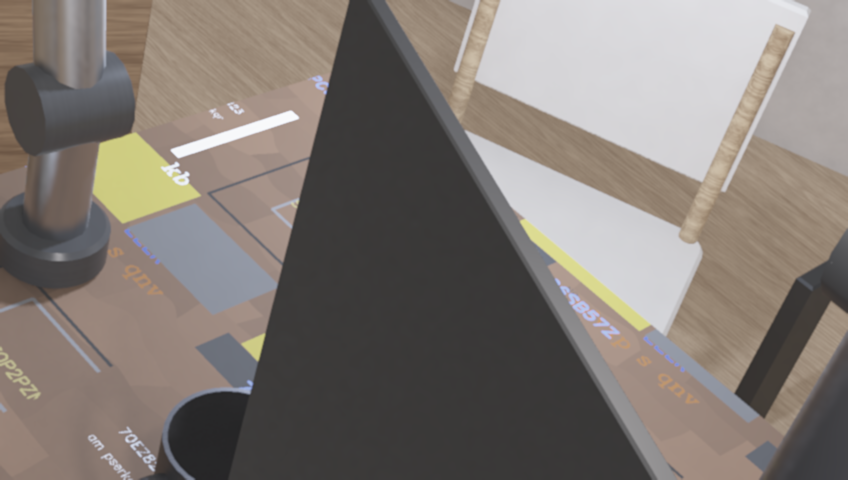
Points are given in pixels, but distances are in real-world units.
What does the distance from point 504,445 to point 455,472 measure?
0.04m

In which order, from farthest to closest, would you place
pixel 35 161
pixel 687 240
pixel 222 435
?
pixel 687 240
pixel 35 161
pixel 222 435

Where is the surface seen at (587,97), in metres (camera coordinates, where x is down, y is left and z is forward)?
(-0.198, -0.228, 2.119)

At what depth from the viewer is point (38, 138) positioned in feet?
3.39

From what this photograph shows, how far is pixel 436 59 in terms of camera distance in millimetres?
3248

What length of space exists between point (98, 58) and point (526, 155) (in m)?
2.07

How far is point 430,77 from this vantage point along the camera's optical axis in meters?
0.57

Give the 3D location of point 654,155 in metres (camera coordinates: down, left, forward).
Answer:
(-0.118, -0.322, 2.127)

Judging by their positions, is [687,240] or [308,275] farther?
[687,240]

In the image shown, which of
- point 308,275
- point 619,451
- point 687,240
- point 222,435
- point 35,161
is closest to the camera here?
point 619,451

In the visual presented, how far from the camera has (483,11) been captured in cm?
209.7

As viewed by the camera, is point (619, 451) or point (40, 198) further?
point (40, 198)

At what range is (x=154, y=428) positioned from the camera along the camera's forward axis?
104.3 centimetres

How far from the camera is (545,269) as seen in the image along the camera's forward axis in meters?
0.50

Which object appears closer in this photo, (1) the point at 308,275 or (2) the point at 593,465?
(2) the point at 593,465

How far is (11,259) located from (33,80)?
0.15 metres

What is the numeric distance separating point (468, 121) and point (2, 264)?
2037 millimetres

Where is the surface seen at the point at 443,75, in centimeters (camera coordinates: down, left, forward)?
(-34.6, -4.1, 320.7)

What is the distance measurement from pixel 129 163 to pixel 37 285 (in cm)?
17.5

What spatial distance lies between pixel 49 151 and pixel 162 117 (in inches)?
72.25

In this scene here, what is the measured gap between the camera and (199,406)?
0.95 m

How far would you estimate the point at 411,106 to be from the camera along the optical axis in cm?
57.3

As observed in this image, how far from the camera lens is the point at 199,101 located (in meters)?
2.92
